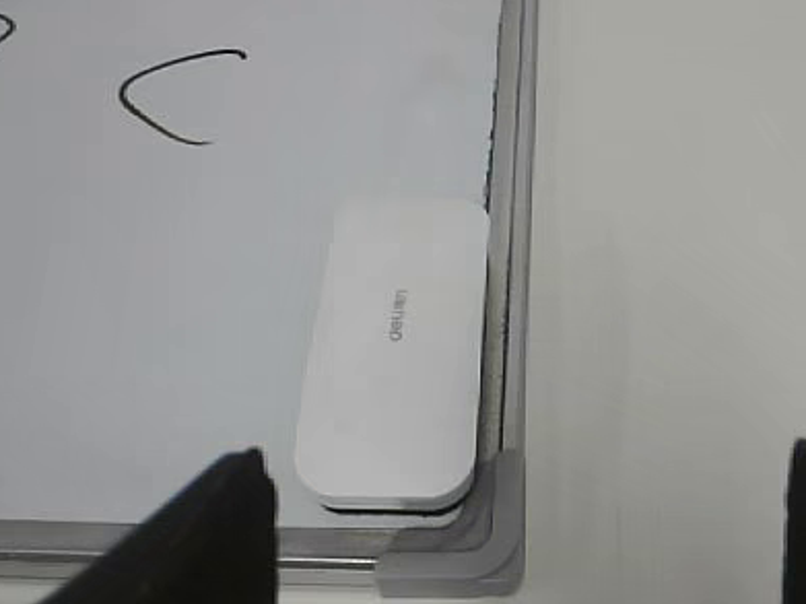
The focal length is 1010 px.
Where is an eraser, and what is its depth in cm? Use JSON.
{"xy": [398, 353], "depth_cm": 35.9}
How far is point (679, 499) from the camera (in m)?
0.35
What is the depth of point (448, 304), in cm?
37.6
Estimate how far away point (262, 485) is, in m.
0.11
